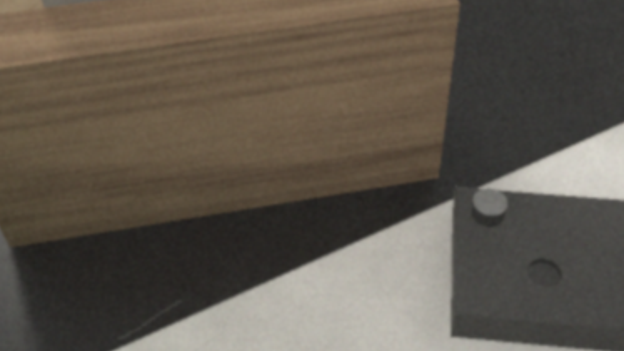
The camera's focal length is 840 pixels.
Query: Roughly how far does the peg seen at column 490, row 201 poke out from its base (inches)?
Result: 0.3
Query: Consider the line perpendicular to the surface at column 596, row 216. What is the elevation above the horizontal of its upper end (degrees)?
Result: 90
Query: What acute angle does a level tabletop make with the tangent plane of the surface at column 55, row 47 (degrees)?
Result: 0
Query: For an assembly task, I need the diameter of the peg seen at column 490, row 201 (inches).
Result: 0.5
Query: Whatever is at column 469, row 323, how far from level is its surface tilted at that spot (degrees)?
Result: 88
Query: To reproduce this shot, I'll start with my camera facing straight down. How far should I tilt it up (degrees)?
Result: 40
